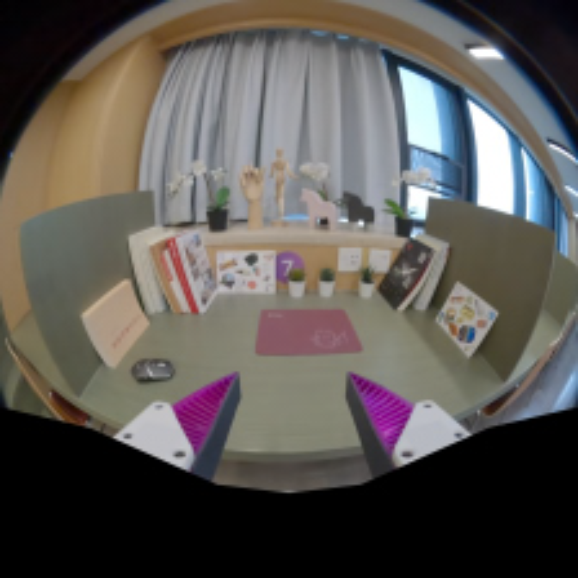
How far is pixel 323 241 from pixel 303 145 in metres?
0.626

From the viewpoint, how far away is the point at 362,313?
27.05 inches

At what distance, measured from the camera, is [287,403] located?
384mm

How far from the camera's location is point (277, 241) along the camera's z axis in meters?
0.767

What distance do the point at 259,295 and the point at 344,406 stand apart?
51.5 centimetres

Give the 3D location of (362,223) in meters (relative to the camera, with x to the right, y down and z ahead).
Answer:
(0.295, -0.262, 0.854)

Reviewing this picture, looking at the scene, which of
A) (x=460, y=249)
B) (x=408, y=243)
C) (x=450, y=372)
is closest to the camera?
(x=450, y=372)

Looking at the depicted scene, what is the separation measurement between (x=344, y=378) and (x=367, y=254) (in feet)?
1.635

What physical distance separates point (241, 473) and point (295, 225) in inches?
45.72

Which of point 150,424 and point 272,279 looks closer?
point 150,424

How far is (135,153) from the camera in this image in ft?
2.624

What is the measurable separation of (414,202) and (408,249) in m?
0.741

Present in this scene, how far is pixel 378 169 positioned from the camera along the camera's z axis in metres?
1.002

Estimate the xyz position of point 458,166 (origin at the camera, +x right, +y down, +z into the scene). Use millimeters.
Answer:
(1254, -906, 1113)

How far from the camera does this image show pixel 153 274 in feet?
2.035

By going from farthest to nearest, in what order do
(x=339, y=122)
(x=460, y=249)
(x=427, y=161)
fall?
(x=427, y=161) → (x=339, y=122) → (x=460, y=249)

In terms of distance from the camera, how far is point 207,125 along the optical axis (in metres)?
0.830

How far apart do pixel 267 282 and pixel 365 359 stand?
45.1 centimetres

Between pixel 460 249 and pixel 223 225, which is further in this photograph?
pixel 223 225

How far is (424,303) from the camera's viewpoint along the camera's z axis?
0.681 m

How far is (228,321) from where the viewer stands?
643 millimetres

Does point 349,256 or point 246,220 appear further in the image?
point 246,220

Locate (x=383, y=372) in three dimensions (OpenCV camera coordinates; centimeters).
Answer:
(20.9, 18.9, 44.9)
